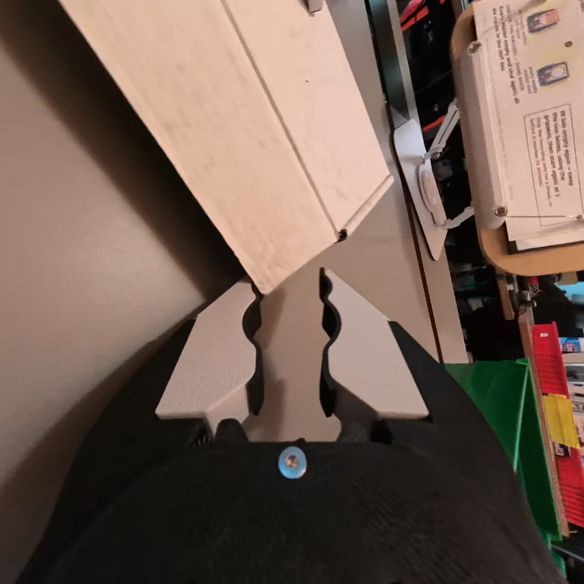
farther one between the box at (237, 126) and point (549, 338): point (549, 338)
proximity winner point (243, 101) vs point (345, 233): point (243, 101)
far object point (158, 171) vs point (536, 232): point (536, 232)
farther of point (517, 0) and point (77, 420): point (517, 0)
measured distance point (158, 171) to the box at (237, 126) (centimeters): 5
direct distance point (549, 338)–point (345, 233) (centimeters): 189
